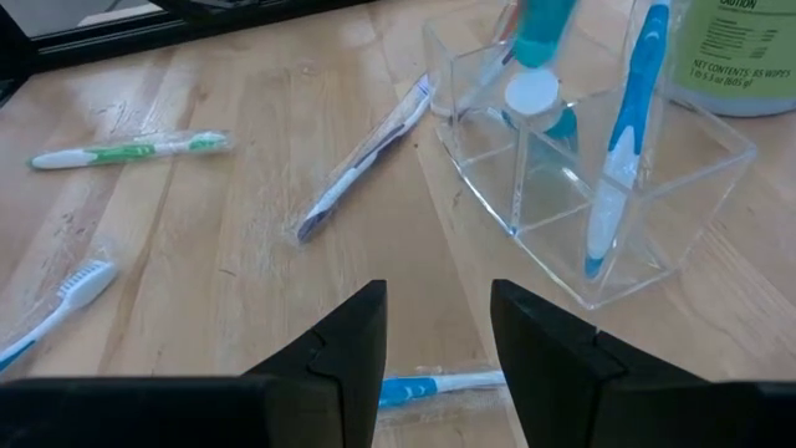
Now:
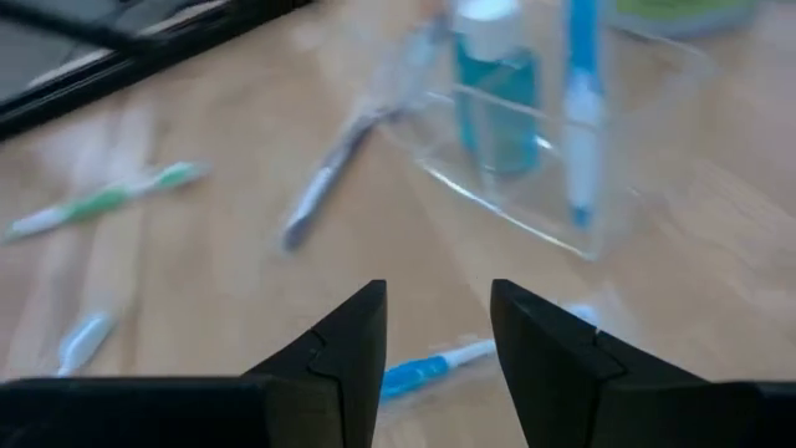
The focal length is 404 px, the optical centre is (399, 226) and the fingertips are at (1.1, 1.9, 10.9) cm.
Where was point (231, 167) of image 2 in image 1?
[261, 147]
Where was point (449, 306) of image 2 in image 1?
[446, 329]
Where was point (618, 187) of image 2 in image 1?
[636, 248]
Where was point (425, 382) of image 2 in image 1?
[412, 401]
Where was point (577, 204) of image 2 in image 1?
[592, 254]
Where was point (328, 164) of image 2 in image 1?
[356, 165]
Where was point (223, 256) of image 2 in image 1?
[236, 234]
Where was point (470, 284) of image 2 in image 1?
[471, 310]
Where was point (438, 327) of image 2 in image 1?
[430, 347]
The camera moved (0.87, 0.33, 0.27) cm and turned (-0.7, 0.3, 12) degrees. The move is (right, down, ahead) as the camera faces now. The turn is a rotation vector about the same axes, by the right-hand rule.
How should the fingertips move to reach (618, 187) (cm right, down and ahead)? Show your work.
In image 1: (636, 248)
Lens distortion: small
With the camera's turn undone = (636, 248) rotated by (0.7, -0.3, -12) degrees = (632, 194)
Shift in x = 632 - 618 = 14 px
Pixels from centre = 632 - 399 = 233 px
Depth = (focal length * move right - pixels from centre * move ahead) / shift = (404 * 0.87 - 233 * 0.27) / 14 = (351.48 - 62.91) / 14 = 288.57 / 14 = 20.6 cm
Right of the camera = (x - centre x) * depth / focal length = (618 - 399) * 20.6 / 404 = 11.2 cm
Down from the camera = (y - centre y) * depth / focal length = (187 - 226) * 20.6 / 404 = -2.0 cm
Offset = (right, down, depth) - fingertips = (11.2, -2.0, 20.6) - (1.1, 1.9, 10.9) = (10.1, -3.9, 9.7) cm
Would the fingertips close on that exact spot? no
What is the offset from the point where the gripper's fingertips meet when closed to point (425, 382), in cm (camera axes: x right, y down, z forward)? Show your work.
In image 1: (412, 401)
Lens distortion: small
With the camera's turn undone = (412, 401) rotated by (0.7, -0.3, -12) degrees = (445, 389)
Shift in x = 445 - 425 = 20 px
Pixels from centre = 445 - 399 = 46 px
Depth = (focal length * move right - pixels from centre * move ahead) / shift = (404 * 0.87 - 46 * 0.27) / 20 = (351.48 - 12.42) / 20 = 339.06 / 20 = 17.0 cm
Right of the camera = (x - centre x) * depth / focal length = (425 - 399) * 17.0 / 404 = 1.1 cm
Down from the camera = (y - centre y) * depth / focal length = (382 - 226) * 17.0 / 404 = 6.6 cm
Offset = (right, down, depth) - fingertips = (1.1, 6.6, 17.0) - (1.1, 1.9, 10.9) = (0.0, 4.7, 6.1) cm
Would the fingertips close on that exact spot? no
